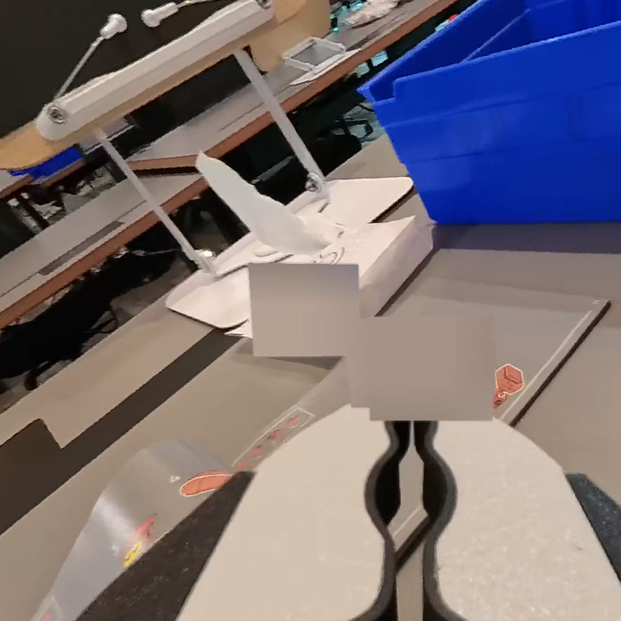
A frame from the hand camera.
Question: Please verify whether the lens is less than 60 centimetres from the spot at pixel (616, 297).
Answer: Yes.

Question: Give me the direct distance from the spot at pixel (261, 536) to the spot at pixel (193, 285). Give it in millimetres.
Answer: 484 millimetres

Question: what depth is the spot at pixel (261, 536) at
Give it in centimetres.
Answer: Somewhere near 7.8 centimetres.

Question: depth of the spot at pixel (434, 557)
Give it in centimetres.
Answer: The depth is 6.9 centimetres.

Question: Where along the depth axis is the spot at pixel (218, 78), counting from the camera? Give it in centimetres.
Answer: I'd estimate 247.2 centimetres.

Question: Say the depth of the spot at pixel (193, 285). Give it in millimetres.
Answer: Close to 550 millimetres.

